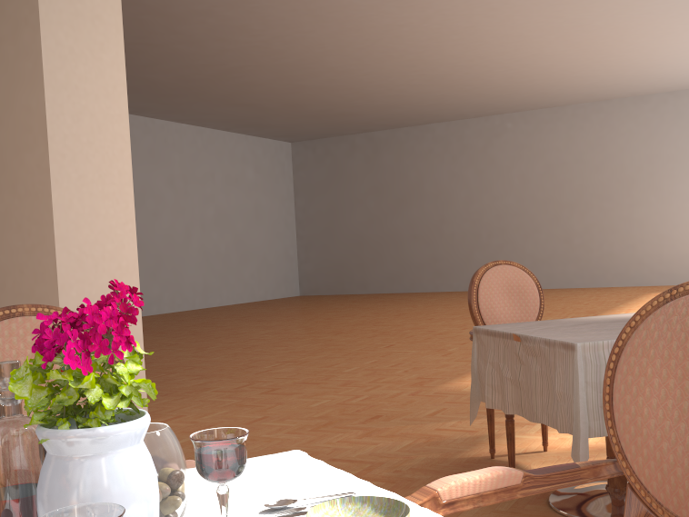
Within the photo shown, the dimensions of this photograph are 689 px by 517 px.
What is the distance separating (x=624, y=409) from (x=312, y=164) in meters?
19.8

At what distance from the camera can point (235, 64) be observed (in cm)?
1244

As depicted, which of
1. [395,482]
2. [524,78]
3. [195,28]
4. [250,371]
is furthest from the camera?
[524,78]

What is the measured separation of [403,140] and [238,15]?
32.6 ft

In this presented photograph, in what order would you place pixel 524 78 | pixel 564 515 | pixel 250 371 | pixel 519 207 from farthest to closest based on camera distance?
1. pixel 519 207
2. pixel 524 78
3. pixel 250 371
4. pixel 564 515

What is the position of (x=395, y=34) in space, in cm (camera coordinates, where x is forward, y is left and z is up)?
(1121, -71, 309)

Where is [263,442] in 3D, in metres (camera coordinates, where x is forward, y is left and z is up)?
(4.36, 0.44, -1.00)

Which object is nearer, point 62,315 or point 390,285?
point 62,315

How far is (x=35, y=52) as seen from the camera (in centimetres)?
465

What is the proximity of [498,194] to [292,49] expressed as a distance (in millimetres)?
8115

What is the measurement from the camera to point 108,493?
705 millimetres

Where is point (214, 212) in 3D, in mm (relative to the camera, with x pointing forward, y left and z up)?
(18206, 2930, 1038)

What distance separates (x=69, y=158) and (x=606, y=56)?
1066 centimetres

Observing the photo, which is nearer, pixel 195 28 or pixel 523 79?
pixel 195 28

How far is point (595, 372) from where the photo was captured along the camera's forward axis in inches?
99.9

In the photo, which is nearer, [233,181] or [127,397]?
[127,397]

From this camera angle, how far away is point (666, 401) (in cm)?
126

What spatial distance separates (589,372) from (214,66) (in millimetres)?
10900

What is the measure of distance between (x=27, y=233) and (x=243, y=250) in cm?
1435

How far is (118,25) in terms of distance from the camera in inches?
204

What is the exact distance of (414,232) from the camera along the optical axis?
64.1ft

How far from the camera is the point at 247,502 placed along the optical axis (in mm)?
1049

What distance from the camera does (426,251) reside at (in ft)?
63.5
